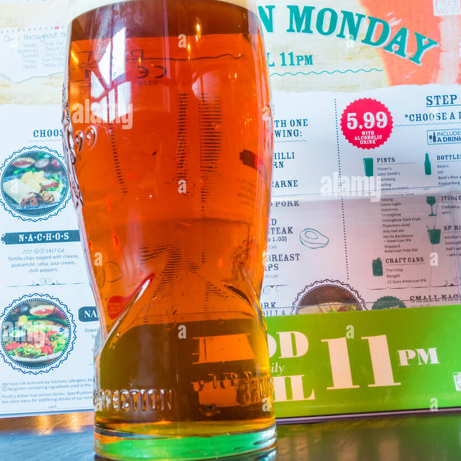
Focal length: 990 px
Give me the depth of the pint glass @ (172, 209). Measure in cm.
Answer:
34.7cm
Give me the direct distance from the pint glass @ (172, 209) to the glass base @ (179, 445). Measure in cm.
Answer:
8.1cm
